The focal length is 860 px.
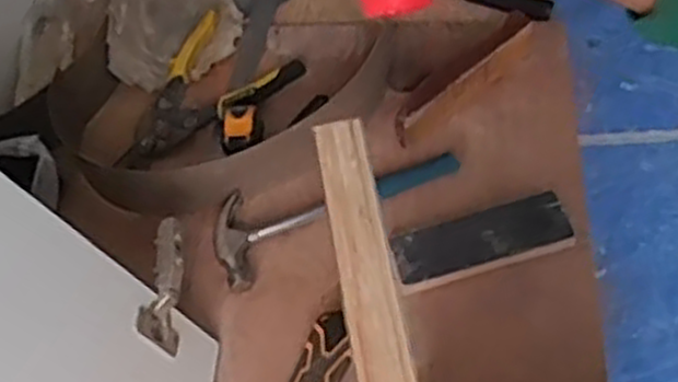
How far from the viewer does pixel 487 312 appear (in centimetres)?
80.3

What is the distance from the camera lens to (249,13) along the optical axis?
1.04 meters

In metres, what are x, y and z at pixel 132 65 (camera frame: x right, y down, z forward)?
(-0.227, -0.140, 0.973)

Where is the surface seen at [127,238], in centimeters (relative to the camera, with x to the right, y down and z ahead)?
(-20.7, 4.6, 86.9)

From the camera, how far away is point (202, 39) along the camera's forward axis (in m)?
0.98

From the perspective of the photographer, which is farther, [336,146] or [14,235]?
[14,235]

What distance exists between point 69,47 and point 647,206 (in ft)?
3.30

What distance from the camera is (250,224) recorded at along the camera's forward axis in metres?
0.88

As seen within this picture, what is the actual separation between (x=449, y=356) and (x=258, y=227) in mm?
236

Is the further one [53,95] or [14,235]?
[53,95]

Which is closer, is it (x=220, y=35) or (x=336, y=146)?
(x=336, y=146)

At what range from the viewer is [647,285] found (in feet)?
4.67

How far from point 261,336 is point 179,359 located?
0.246 feet

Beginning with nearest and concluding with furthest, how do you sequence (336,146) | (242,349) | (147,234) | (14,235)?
(336,146) → (14,235) → (242,349) → (147,234)

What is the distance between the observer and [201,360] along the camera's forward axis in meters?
0.78

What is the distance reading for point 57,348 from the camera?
0.73m

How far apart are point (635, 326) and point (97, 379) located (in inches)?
37.57

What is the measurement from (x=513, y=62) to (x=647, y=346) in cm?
68.9

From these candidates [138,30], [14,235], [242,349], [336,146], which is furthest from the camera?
[138,30]

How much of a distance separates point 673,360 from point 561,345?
66.9 centimetres

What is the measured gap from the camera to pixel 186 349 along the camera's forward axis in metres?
0.78

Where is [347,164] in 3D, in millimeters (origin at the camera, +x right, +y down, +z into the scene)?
(3, -11, 345)

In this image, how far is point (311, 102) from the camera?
94.2 cm
